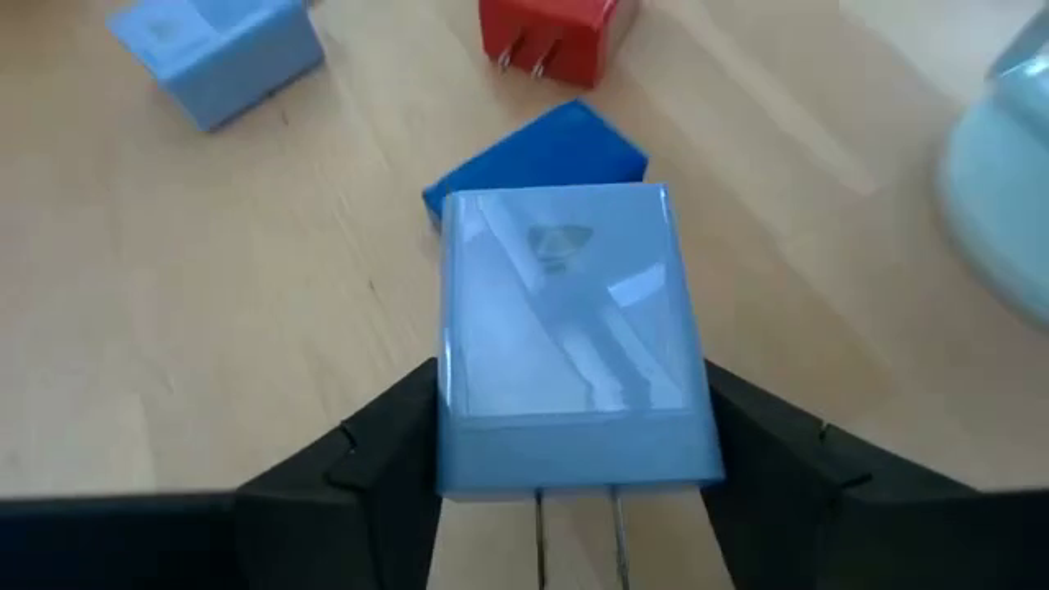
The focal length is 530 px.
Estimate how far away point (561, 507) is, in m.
0.133
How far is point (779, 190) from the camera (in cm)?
17.2
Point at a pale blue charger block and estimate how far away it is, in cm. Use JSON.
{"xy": [566, 335], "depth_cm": 8.7}
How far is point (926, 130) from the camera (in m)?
0.180
